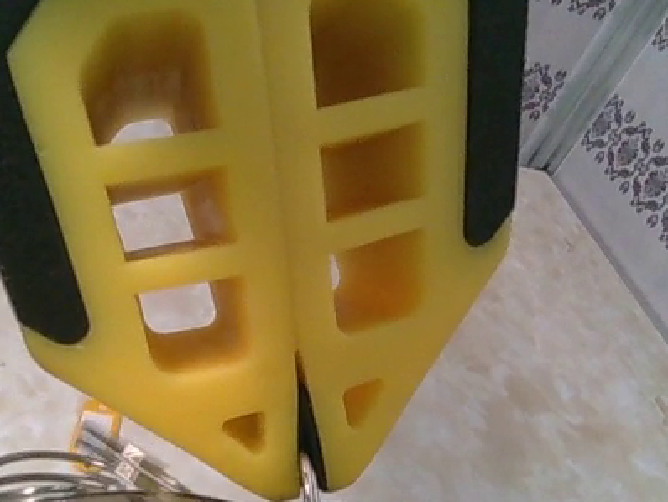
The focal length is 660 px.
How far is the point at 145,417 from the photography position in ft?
0.219

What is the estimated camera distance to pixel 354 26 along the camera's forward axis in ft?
0.221

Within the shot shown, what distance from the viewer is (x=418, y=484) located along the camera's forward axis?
1.328 ft

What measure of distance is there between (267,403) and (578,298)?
0.616m

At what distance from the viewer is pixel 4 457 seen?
0.315 metres

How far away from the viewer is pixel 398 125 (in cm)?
6.5

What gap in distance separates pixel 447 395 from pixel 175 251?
1.426 ft

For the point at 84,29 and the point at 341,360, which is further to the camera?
the point at 341,360

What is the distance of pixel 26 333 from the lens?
0.059m

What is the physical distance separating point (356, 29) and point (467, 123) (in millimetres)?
15

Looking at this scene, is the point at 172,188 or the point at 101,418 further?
the point at 101,418

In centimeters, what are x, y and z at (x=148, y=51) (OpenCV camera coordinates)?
(-1.7, -1.8, 6.1)

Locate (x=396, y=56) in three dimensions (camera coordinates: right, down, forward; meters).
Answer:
(0.006, -0.019, 0.067)

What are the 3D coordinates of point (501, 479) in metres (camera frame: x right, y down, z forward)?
(0.110, 0.151, 0.432)

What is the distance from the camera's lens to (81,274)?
59mm

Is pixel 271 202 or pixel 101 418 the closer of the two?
pixel 271 202

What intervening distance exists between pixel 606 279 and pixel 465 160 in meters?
0.672

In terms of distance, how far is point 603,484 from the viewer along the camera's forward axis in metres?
0.463

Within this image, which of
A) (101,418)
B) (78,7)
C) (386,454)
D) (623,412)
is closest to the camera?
(78,7)

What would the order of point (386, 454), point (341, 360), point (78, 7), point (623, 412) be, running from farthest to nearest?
point (623, 412) > point (386, 454) > point (341, 360) > point (78, 7)

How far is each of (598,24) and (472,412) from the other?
531 mm

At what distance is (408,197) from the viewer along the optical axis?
0.071 m
